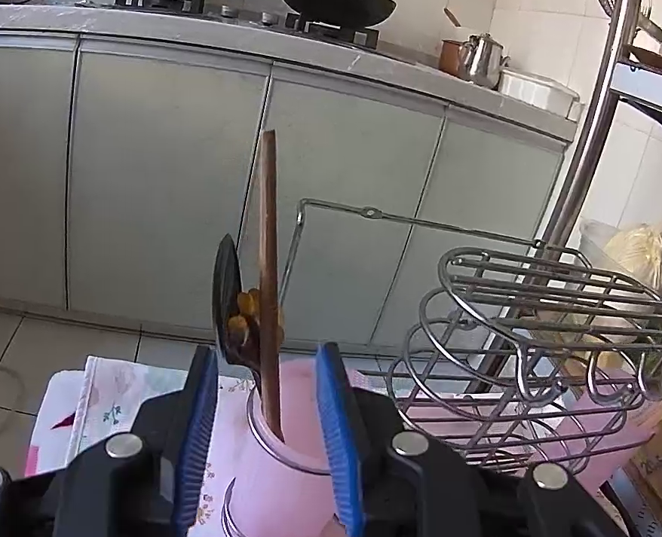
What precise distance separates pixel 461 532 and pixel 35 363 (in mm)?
1114

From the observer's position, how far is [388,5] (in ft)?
3.347

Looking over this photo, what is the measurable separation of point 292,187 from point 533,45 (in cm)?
89.3

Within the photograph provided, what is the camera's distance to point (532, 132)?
103.2 centimetres

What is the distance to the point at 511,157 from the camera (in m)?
1.053

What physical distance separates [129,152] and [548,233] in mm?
787

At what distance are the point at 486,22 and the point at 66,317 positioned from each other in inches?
63.52

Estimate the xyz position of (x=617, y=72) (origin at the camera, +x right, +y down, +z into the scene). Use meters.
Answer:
(0.386, -0.244, 0.484)

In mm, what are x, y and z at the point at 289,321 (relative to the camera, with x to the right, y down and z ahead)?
(-102, 133, 1164)

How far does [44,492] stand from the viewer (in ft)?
0.210

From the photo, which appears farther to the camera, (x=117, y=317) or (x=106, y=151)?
(x=117, y=317)

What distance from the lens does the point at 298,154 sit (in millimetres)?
945

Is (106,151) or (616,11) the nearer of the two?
(616,11)

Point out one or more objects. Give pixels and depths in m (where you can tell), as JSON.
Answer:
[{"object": "wire rack", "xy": [536, 332]}, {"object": "black spoon", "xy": [228, 301], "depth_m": 0.158}, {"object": "pink cup", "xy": [285, 471], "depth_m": 0.199}, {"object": "wooden chopstick", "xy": [268, 273]}]

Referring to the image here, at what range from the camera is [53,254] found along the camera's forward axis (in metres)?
0.938

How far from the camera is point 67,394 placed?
1.087 ft

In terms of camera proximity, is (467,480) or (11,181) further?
(11,181)

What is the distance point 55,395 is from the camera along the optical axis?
331 mm
